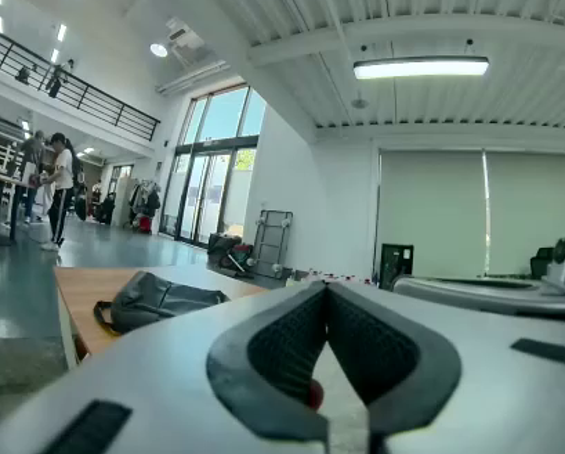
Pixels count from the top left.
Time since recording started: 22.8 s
Query: Say the depth of point [138, 234]. Round it.
Result: Approx. 16 ft.
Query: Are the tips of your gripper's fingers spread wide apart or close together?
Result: The tips of my gripper's fingers are close together, so it looks closed or nearly closed.
Query: For this photo, is the spot at pixel [158, 301] or point [299, 240] closer to the camera?
Result: The spot at pixel [158, 301].
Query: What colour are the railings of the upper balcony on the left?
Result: The balcony railings are black.
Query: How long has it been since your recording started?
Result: 22.8 seconds
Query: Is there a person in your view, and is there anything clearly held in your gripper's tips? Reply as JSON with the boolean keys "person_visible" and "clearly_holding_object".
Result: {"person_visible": true, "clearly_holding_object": false}
Query: How far does point [482, 158] lie from the point of view of this shot? Round it.
Result: Approx. 7 ft.
